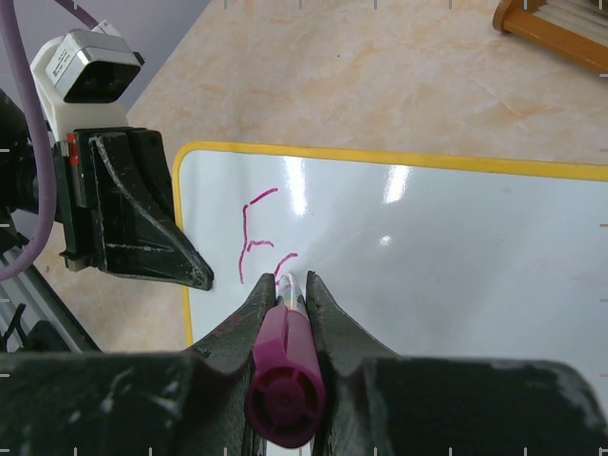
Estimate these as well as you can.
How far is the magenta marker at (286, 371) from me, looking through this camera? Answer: 6.8 cm
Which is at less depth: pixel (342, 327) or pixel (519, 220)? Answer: pixel (342, 327)
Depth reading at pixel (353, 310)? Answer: 20.6 cm
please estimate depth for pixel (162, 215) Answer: 26.0 cm
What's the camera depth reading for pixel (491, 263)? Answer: 16.4 cm
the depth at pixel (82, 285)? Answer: 51.5 cm
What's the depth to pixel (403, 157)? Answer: 17.3 cm
